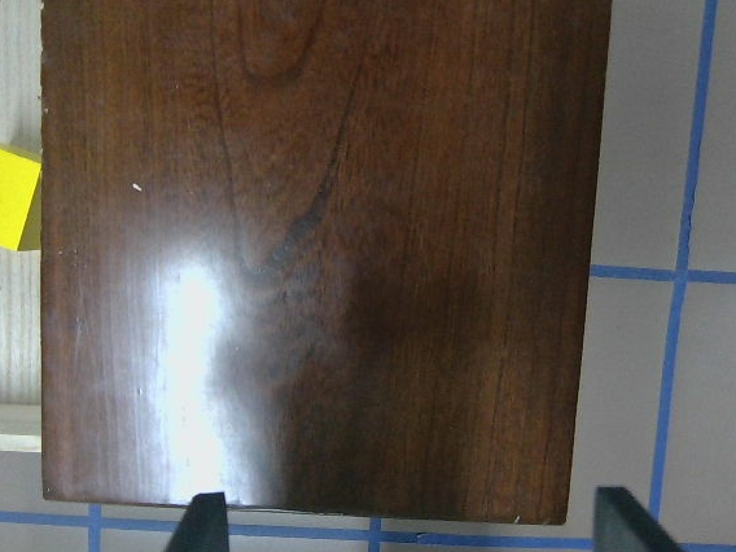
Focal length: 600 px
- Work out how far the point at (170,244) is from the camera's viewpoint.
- 28.1 cm.
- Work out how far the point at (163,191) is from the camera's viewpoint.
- 27.9 cm.
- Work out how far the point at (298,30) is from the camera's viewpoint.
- 27.5 cm.
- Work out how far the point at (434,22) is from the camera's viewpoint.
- 27.6 cm.
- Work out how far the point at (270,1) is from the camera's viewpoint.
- 27.4 cm.
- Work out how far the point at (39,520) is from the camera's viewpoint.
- 51.2 cm.
